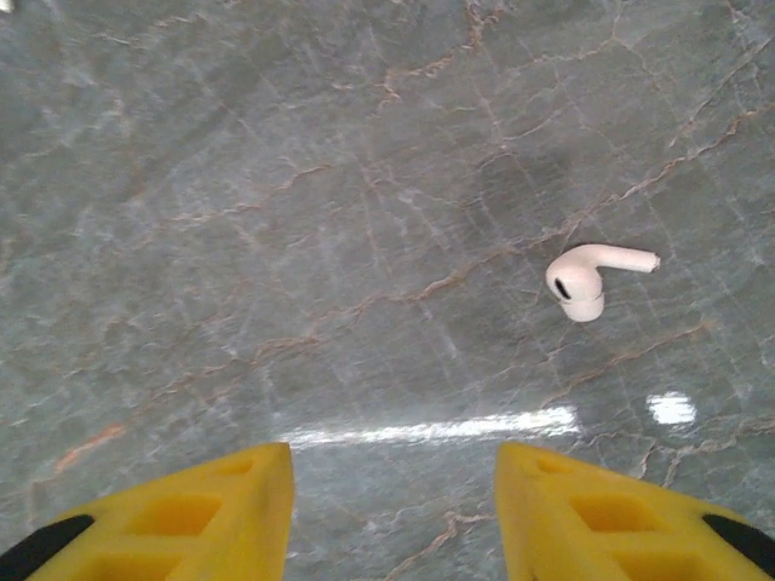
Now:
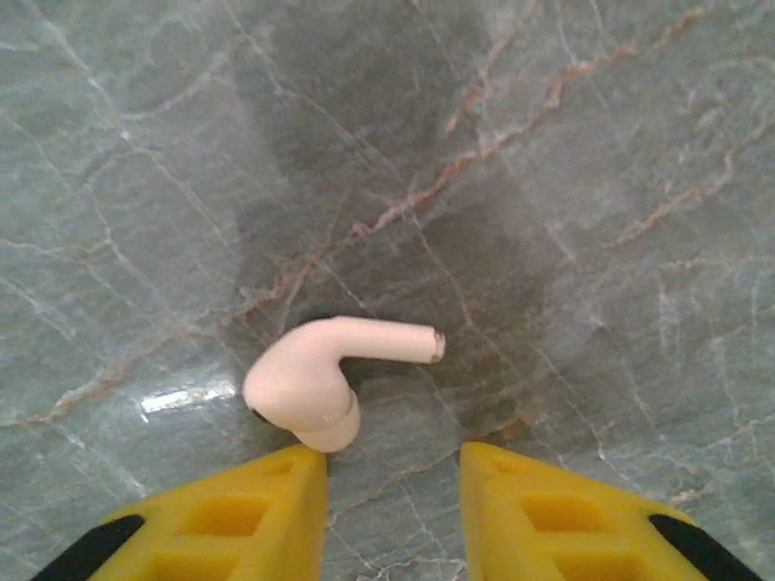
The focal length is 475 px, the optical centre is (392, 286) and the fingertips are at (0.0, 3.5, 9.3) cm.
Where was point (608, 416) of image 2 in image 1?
[768, 331]
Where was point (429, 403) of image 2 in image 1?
[643, 308]
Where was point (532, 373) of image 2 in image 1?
[713, 293]
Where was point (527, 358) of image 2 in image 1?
[710, 283]
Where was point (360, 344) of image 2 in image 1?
[609, 258]
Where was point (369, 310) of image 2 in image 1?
[614, 243]
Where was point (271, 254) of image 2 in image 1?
[563, 209]
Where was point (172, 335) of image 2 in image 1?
[499, 252]
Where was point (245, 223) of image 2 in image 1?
[552, 192]
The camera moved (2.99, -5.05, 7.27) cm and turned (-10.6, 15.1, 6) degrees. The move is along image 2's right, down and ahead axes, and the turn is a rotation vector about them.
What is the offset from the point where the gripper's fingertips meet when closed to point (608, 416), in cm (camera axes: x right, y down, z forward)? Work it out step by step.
Same point in image 1: (768, 331)
Lens distortion: small
Without the rotation = (768, 331) rotated by (10.6, -15.1, -6) degrees = (596, 214)
Disparity in y = 214 - 416 = -202 px
Pixels from centre = 214 - 286 = -72 px
Depth = (focal length · move down - pixels from centre · move ahead) / disparity = (475 · (-5.05) - (-72) · 7.27) / (-202) = (-2398.75 - (-523.44)) / (-202) = -1875.31 / (-202) = 9.3 cm
Right of the camera = (x - centre x) · depth / focal length = (608 - 392) · 9.3 / 475 = 4.2 cm
Down from the camera = (y - centre y) · depth / focal length = (416 - 286) · 9.3 / 475 = 2.5 cm
From the fingertips = (right, down, depth) - fingertips = (4.2, 2.5, 9.3) - (0.0, 3.5, 9.3) = (4.2, -1.0, 0.0) cm
Would closing now pinch that exact spot? maybe
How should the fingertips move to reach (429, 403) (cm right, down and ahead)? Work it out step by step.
Same point in image 1: (643, 308)
Lens distortion: small
Without the rotation = (643, 308) rotated by (10.6, -15.1, -6) degrees = (498, 203)
Disparity in y = 203 - 403 = -200 px
Pixels from centre = 203 - 286 = -83 px
Depth = (focal length · move down - pixels from centre · move ahead) / disparity = (475 · (-5.05) - (-83) · 7.27) / (-200) = (-2398.75 - (-603.41)) / (-200) = -1795.34 / (-200) = 9.0 cm
Right of the camera = (x - centre x) · depth / focal length = (429 - 392) · 9.0 / 475 = 0.7 cm
Down from the camera = (y - centre y) · depth / focal length = (403 - 286) · 9.0 / 475 = 2.2 cm
From the fingertips = (right, down, depth) - fingertips = (0.7, 2.2, 9.0) - (0.0, 3.5, 9.3) = (0.7, -1.3, -0.3) cm
Would closing now pinch that exact spot? maybe
